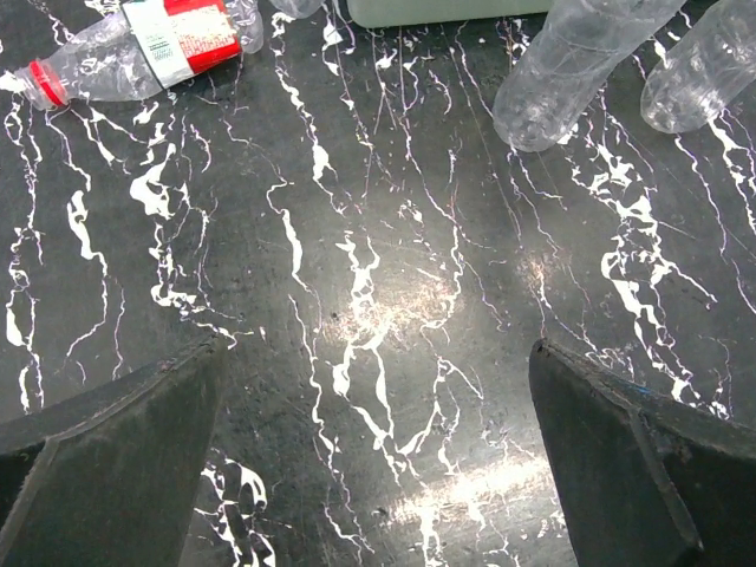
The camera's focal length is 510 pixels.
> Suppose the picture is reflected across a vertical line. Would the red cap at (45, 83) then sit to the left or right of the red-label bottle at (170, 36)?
Right.
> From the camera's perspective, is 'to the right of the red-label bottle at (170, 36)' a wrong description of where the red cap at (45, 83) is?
Yes.
